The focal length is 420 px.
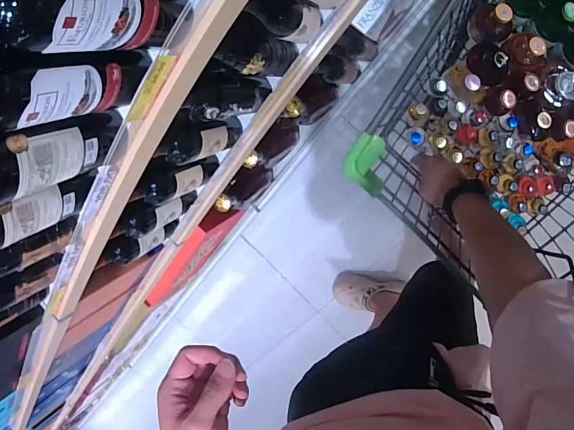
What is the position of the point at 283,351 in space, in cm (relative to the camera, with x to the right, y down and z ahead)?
(-0.8, 58.1, 171.6)

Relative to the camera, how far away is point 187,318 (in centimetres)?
190.2

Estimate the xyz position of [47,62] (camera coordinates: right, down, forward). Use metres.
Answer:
(-0.210, -0.144, 0.314)

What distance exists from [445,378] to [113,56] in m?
0.531

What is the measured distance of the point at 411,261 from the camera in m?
1.438

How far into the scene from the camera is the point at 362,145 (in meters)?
0.554

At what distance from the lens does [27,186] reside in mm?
360

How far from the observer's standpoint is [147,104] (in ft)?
1.462

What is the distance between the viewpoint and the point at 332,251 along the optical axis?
4.930ft

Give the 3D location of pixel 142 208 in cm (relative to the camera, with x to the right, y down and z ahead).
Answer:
(-28.1, -1.5, 78.5)

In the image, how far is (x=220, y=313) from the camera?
1819 mm

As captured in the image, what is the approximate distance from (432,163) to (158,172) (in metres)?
0.478

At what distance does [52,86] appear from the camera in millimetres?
312

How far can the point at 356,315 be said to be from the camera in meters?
1.438
